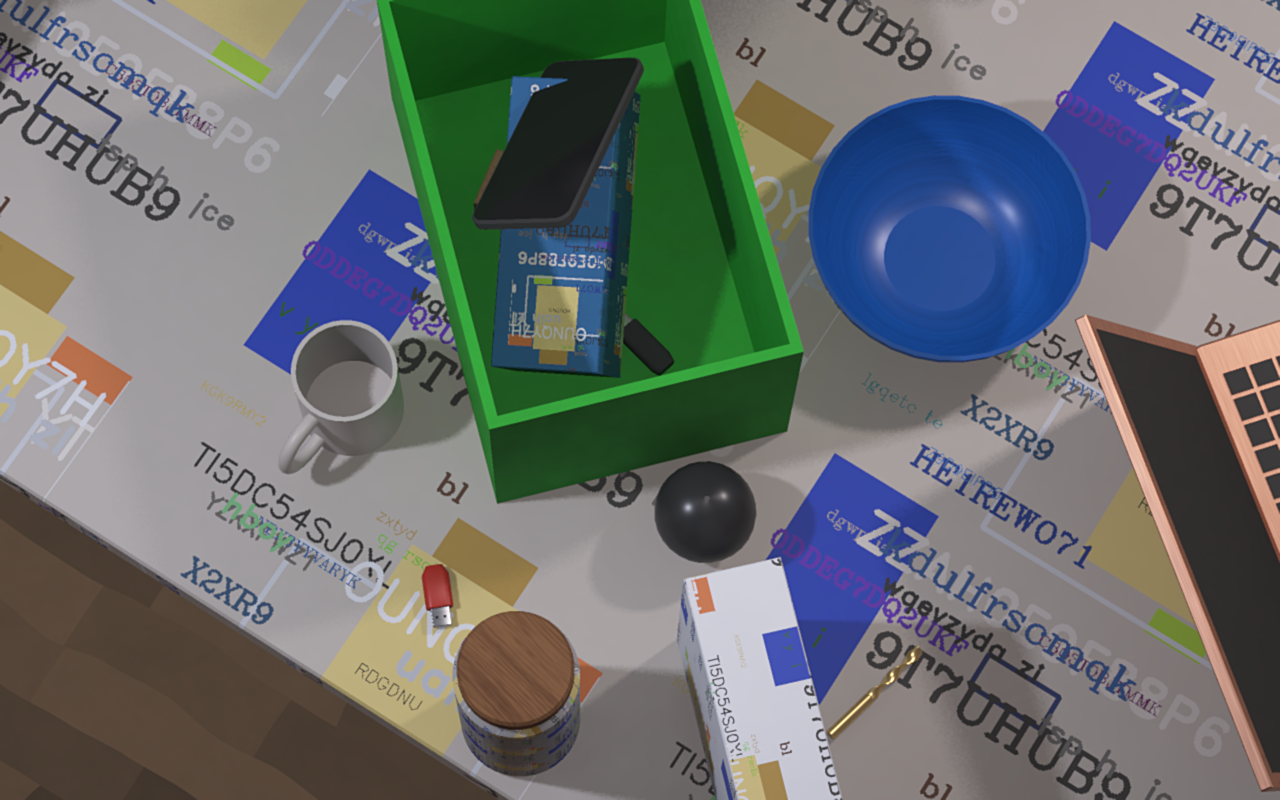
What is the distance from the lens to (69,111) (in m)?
2.155

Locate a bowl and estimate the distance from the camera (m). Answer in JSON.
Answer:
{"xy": [949, 228], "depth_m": 2.135}

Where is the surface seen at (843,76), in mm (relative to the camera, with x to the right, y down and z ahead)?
(141, -224, 2172)

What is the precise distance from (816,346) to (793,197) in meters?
0.108

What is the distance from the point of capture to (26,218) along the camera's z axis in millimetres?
2131

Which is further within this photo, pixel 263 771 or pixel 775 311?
pixel 263 771

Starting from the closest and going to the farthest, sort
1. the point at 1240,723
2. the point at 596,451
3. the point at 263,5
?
the point at 1240,723
the point at 596,451
the point at 263,5

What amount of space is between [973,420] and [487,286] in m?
0.340

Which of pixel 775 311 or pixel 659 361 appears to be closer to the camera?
pixel 775 311

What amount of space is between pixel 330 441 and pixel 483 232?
18.5cm

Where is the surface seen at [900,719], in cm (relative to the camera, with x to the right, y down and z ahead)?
(16.9, 20.8, 203.6)

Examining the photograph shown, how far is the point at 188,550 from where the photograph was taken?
2.063 metres

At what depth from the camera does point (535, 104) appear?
202.3 centimetres

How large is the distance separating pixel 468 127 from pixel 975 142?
347mm

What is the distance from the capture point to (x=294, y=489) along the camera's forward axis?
207.7 centimetres

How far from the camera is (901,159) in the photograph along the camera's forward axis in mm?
2130

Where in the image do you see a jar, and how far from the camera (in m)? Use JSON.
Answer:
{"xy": [518, 693], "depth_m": 1.881}

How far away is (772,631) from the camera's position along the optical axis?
1.887 m

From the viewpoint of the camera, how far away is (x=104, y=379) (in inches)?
82.58
